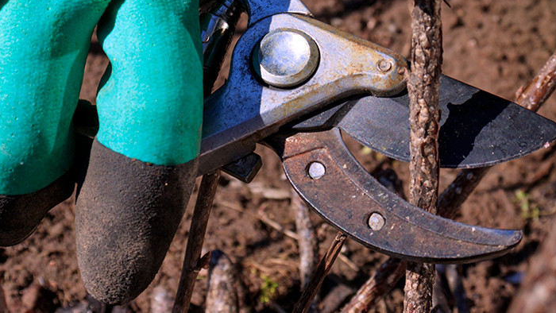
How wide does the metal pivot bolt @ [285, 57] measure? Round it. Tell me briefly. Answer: 2 cm wide.
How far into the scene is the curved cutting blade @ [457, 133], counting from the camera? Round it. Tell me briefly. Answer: The camera is 27 cm from the curved cutting blade @ [457, 133].
